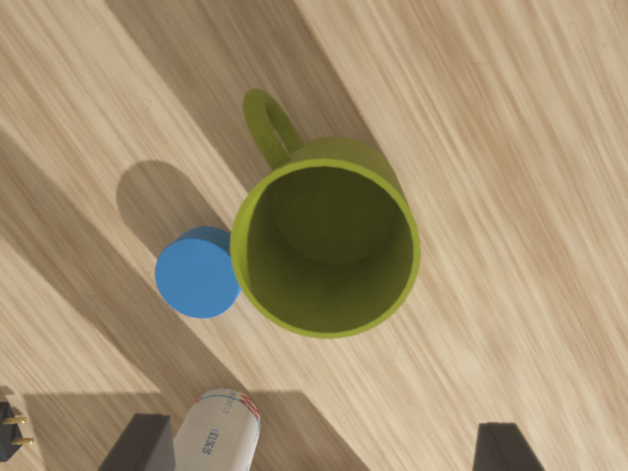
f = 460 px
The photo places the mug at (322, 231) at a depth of 11.3 in.
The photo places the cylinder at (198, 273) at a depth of 11.1 in.
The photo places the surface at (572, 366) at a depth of 12.0 in.
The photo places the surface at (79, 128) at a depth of 11.3 in.
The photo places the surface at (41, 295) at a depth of 12.9 in.
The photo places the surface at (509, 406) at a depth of 12.5 in.
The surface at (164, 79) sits 10.8 in from the camera.
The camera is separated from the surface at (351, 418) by 13.1 in.
